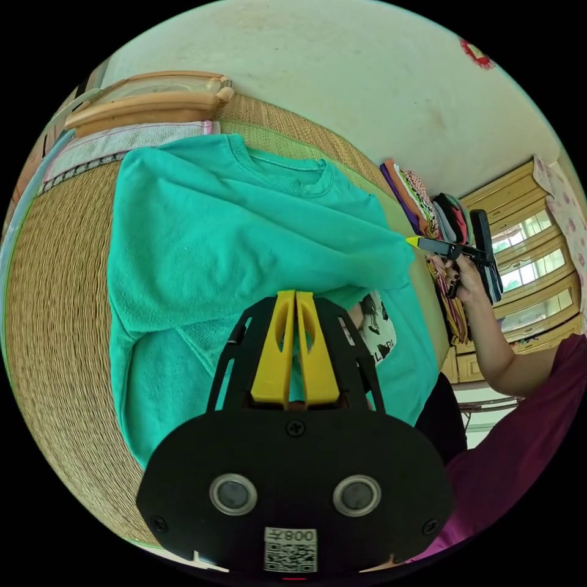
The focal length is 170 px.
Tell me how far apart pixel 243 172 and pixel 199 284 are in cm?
21.9

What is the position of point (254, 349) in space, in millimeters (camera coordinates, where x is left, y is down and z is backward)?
(21, 26, -80)

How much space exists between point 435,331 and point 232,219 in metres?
0.757

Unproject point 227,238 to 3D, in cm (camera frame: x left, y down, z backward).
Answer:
(8.0, -6.7, -18.1)

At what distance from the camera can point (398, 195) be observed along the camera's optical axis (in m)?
0.789

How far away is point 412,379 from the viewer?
34.7 centimetres

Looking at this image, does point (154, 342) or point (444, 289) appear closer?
point (154, 342)

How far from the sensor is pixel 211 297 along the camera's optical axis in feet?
0.529

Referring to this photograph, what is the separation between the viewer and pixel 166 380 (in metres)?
0.124

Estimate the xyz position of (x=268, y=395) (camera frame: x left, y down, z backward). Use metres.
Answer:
(0.011, 0.039, -0.061)

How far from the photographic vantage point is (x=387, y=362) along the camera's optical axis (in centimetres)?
30.8

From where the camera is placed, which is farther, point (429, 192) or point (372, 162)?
point (429, 192)

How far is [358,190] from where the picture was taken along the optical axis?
1.474 ft

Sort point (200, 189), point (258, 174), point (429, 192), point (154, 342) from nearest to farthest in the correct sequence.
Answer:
point (154, 342) → point (200, 189) → point (258, 174) → point (429, 192)

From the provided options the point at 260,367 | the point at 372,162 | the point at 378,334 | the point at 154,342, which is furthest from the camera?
the point at 372,162

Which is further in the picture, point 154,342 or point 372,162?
point 372,162

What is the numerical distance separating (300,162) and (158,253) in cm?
37.6

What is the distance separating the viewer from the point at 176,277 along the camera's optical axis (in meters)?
0.148

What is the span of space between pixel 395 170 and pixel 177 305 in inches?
47.99

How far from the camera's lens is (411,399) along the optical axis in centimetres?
32.6

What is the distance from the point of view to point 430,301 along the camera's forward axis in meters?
0.583

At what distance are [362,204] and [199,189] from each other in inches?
16.61

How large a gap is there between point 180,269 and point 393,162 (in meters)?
1.268
